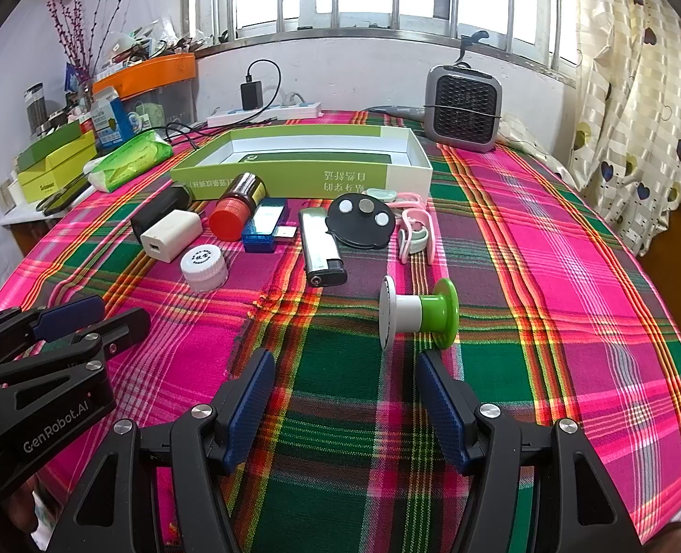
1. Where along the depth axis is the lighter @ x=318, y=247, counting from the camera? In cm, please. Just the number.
17
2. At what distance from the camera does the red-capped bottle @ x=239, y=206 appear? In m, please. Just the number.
0.18
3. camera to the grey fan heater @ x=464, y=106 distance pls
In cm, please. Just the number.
33
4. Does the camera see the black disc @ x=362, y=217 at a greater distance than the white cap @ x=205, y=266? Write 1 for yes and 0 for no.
1
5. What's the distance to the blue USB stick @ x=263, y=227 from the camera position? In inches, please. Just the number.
7
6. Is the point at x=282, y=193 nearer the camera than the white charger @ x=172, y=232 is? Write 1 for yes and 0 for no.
0
